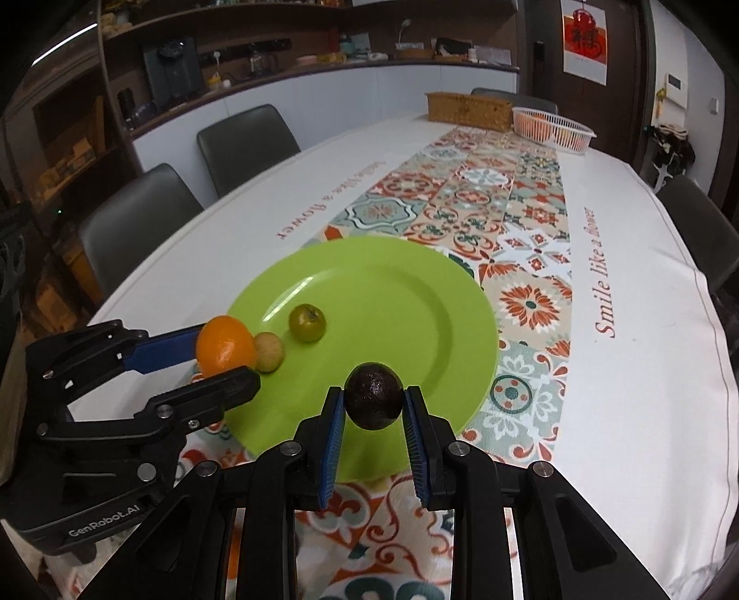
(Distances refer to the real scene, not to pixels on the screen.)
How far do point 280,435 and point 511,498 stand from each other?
0.141 m

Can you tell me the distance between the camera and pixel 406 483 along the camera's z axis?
15.1 centimetres

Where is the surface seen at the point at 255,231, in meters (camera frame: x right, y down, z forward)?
(-0.166, -0.120, 0.362)

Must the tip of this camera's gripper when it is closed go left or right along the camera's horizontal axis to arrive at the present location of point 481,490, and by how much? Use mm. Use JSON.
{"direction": "right", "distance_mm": 26}

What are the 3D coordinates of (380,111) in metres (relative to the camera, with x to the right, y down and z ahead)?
(0.042, -1.385, 1.542)

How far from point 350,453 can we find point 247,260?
26.2cm

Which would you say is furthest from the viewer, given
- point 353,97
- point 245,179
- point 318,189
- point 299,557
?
point 353,97

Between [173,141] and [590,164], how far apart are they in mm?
1260

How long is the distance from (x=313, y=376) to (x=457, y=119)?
2.817 feet

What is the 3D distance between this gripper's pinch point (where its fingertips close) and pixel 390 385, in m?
0.018

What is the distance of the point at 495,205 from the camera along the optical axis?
1.132 feet

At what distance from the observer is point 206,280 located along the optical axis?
0.304 metres

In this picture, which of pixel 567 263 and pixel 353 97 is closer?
pixel 567 263

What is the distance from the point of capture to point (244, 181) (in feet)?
2.807

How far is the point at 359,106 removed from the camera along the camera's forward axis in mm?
1356

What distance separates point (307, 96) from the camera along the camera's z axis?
1.030 metres

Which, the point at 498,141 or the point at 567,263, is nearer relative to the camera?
the point at 567,263

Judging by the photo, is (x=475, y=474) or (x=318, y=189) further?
(x=318, y=189)

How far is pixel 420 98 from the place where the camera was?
1398 millimetres

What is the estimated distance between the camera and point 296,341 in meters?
0.223

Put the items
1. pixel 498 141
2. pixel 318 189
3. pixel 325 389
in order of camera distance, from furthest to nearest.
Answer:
pixel 498 141 → pixel 318 189 → pixel 325 389

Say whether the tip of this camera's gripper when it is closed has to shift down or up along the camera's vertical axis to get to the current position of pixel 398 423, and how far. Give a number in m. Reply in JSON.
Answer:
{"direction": "down", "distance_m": 0.028}

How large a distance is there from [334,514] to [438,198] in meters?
0.380

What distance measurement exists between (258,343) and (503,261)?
242 mm

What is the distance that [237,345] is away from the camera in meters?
0.131

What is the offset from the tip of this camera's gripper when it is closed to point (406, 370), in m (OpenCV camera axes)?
(0.021, 0.000, 0.067)

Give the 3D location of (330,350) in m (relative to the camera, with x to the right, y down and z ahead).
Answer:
(-0.034, 0.025, 0.215)
